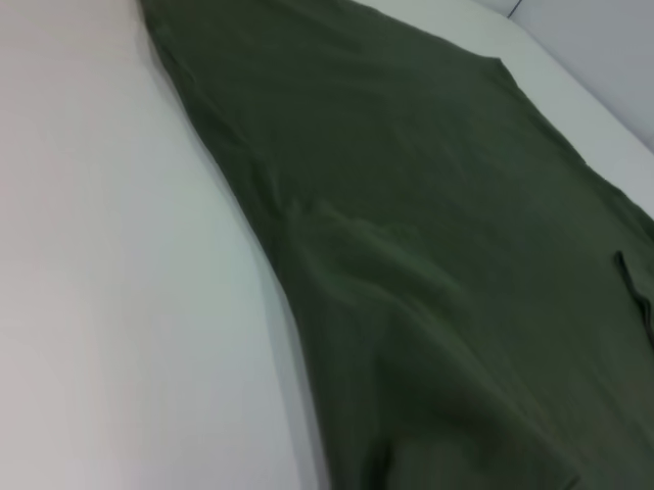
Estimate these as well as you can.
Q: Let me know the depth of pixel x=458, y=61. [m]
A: 0.74 metres
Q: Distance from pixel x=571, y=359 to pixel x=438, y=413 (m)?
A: 0.14 metres
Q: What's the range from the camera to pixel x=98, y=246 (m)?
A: 0.25 metres
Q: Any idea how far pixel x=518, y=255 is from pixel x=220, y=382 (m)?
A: 0.27 metres
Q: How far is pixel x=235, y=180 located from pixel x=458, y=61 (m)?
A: 0.50 metres
